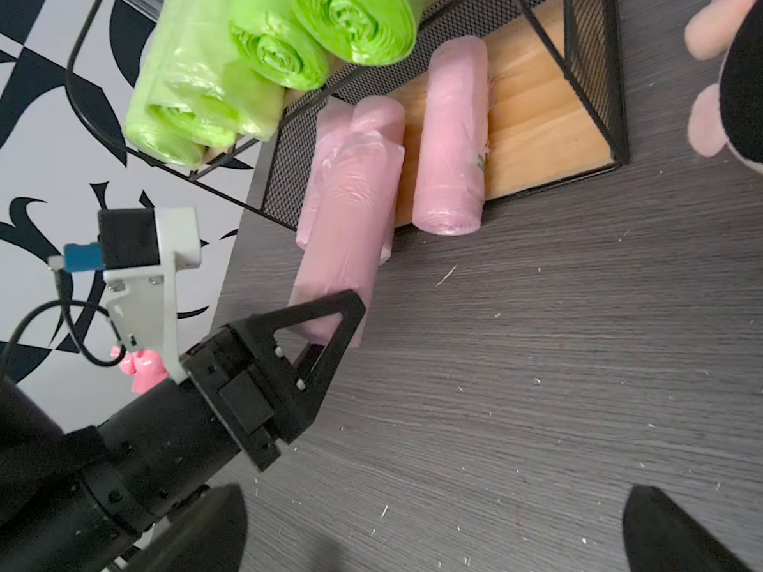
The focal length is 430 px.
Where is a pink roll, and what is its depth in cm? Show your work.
Pixel: (449, 196)
Opposite edges: (445, 234), (467, 36)
Span in pixels = sqrt((467 - 445)^2 + (234 - 36)^2) = 199 px
True span: about 14.3 cm
Depth = focal length * true span / span in pixels = 430 * 14.3 / 199 = 30.9 cm
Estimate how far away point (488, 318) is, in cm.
31.5
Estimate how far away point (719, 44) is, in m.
0.228
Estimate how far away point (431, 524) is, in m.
0.295
